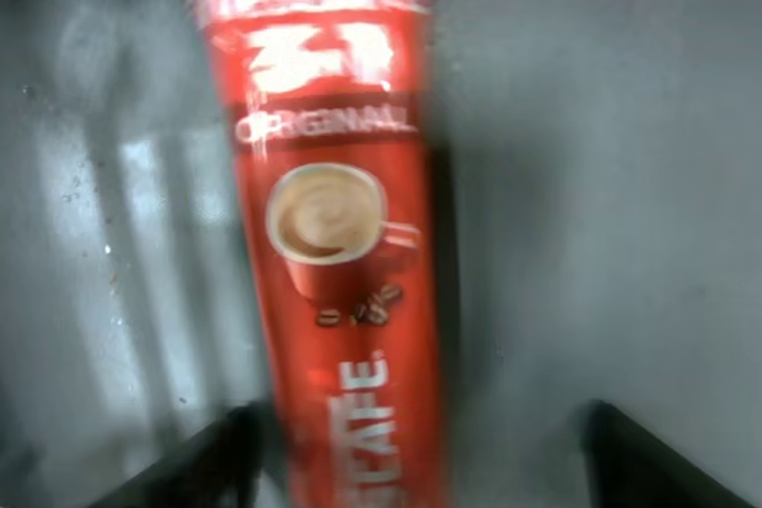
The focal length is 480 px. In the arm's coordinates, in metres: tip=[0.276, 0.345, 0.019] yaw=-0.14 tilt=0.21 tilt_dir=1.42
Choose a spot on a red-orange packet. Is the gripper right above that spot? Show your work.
Red-orange packet: pixel (318, 67)
Spot straight below the gripper: (421, 431)
Error right in the picture ≈ -0.014 m
Error up in the picture ≈ 0.066 m
Picture right, in the arm's axes = (cos(yaw), sin(yaw)) = (cos(-0.14), sin(-0.14)) = (0.990, -0.140)
Picture up, in the arm's axes = (-sin(yaw), cos(yaw)) = (0.140, 0.990)
Move = error right × picture right + error up × picture up = -0.014 × (0.990, -0.140) + 0.066 × (0.140, 0.990) = (-0.005, 0.067) m
Target = tip + move = (0.276, 0.345) + (-0.005, 0.067) = (0.271, 0.412) m
Distance to move = √((-0.005)² + 0.067²) = 0.067 m
Lined up (within 0.02 m)? 0.067 ≥ 0.02, so no
